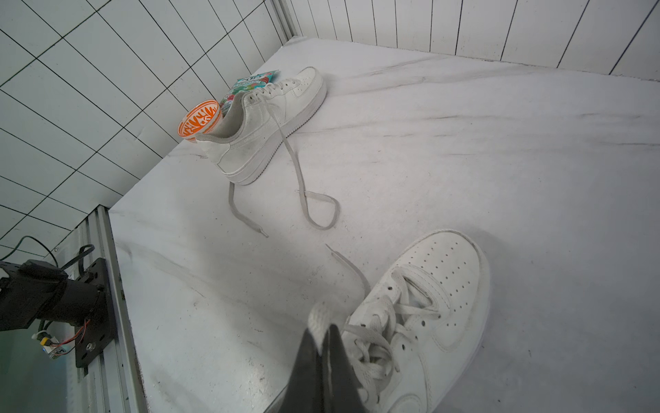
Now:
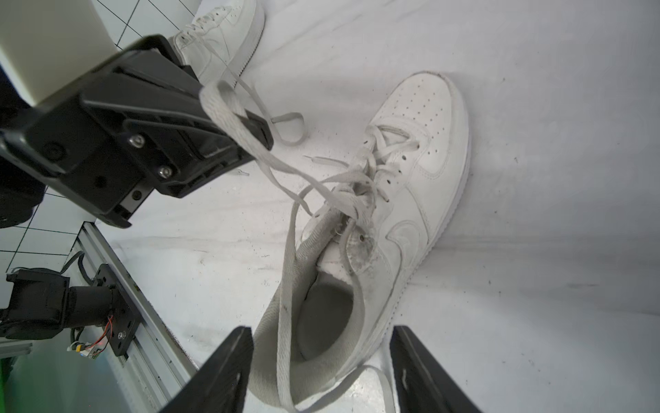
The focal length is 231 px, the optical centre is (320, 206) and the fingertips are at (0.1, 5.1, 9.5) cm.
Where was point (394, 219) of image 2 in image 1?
[400, 391]
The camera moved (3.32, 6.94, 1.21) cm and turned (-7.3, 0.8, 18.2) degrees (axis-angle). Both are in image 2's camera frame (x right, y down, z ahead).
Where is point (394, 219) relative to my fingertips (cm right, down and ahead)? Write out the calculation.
In image 1: (400, 391)
Lens distortion: small, but non-square pixels can throw off triangulation
Depth ≈ 16.6 cm
Right of the camera = (x - centre x) × depth / focal length = (394 - 320) × 16.6 / 231 = 5.3 cm
Down from the camera = (y - centre y) × depth / focal length = (219 - 206) × 16.6 / 231 = 0.9 cm
From the fingertips = (right, down, depth) - fingertips = (5.3, 0.9, 16.6) - (0.1, 5.1, 9.5) = (5.2, -4.2, 7.1) cm
Would closing now pinch that exact spot? no
